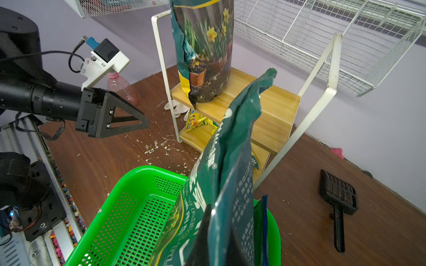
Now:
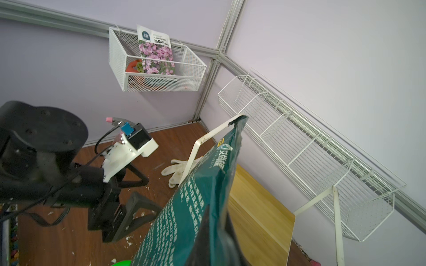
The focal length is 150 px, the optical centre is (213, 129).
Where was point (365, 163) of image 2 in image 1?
[385, 0]
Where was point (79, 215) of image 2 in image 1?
[101, 152]
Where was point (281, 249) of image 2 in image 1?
[284, 123]
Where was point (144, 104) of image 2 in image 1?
[126, 47]
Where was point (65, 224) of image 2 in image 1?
[93, 160]
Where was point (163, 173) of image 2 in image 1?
[166, 107]
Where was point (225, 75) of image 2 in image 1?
out of view
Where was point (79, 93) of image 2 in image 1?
[54, 46]
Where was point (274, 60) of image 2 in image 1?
out of view
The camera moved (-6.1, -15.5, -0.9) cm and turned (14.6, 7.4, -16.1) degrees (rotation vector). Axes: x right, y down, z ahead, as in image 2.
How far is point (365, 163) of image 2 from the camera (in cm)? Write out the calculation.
In image 1: (385, 0)
Lens distortion: small, but non-square pixels can throw off triangulation
Estimated depth ≈ 43.2 cm
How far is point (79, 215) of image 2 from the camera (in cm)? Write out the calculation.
In image 1: (101, 152)
Lens distortion: small, but non-square pixels can throw off triangulation
Estimated depth ≈ 42.0 cm
